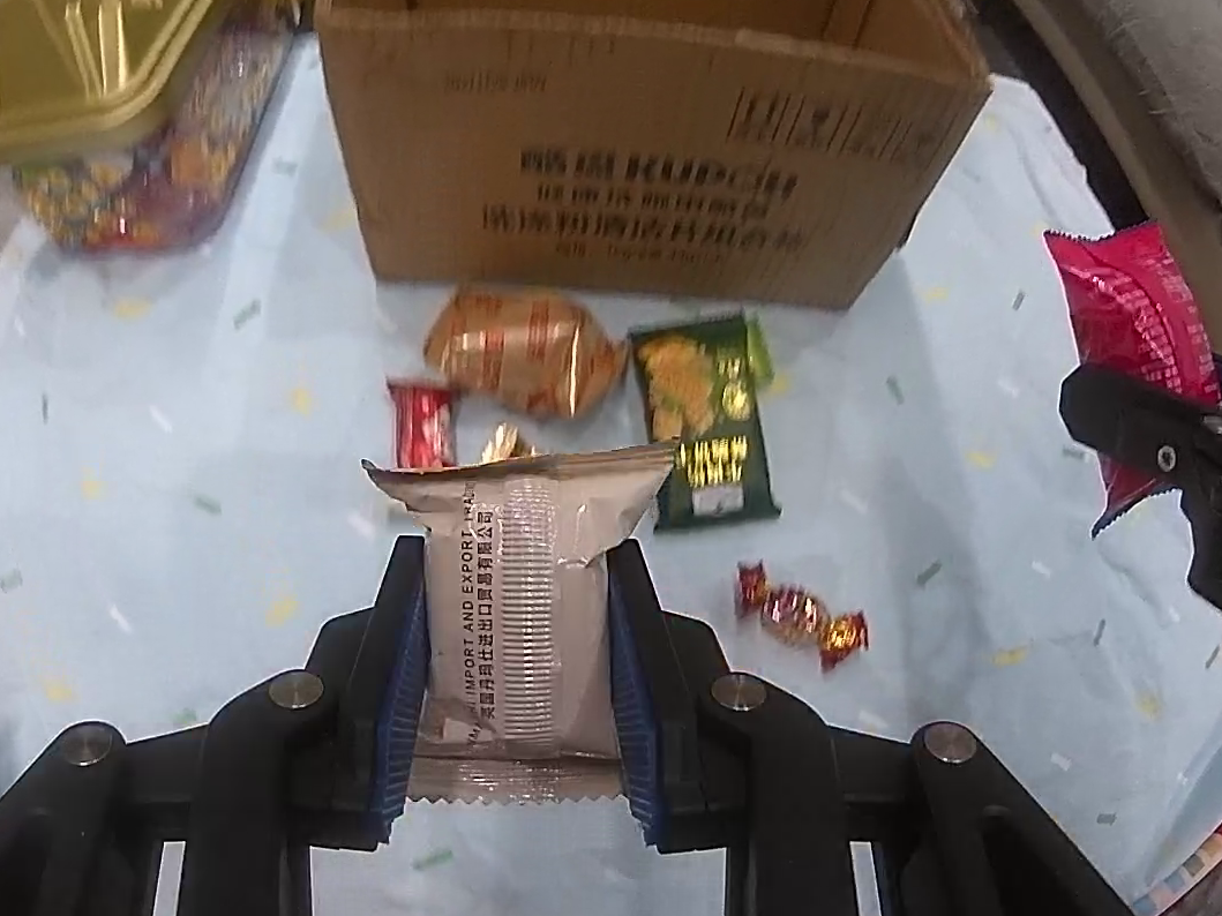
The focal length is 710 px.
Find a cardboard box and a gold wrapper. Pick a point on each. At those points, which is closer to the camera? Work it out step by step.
Cardboard box: at (611, 76), depth ≈ 21.0 cm
Gold wrapper: at (533, 352), depth ≈ 27.0 cm
Depths: 21.0 < 27.0
Closer to the camera: cardboard box
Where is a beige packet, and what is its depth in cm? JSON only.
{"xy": [520, 534], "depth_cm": 10.3}
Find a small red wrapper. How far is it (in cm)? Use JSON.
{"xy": [1123, 321], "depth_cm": 11.3}
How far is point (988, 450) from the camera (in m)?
0.292
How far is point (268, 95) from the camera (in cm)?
39.4
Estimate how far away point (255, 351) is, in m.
0.316
